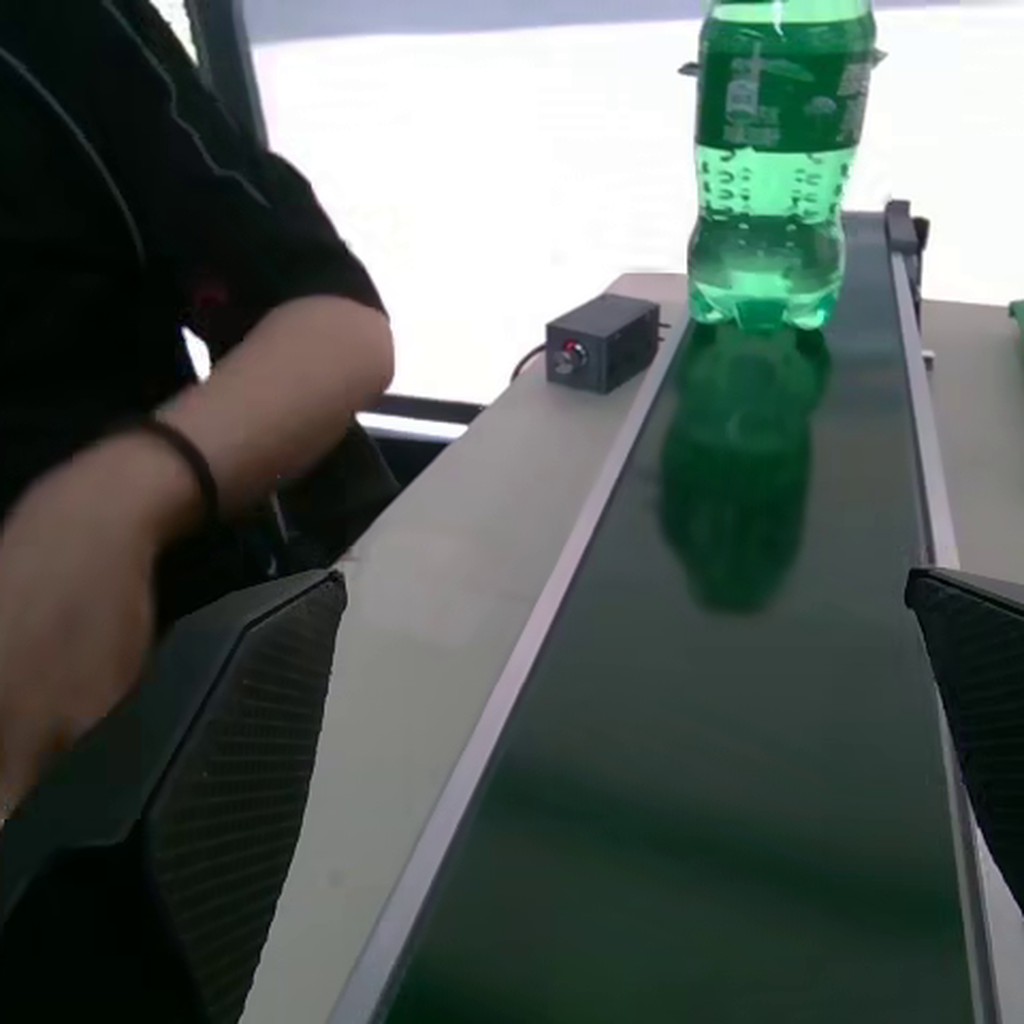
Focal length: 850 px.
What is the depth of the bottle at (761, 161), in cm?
32.7
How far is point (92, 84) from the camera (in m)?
0.476
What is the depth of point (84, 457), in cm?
37.1
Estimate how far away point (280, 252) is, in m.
0.528
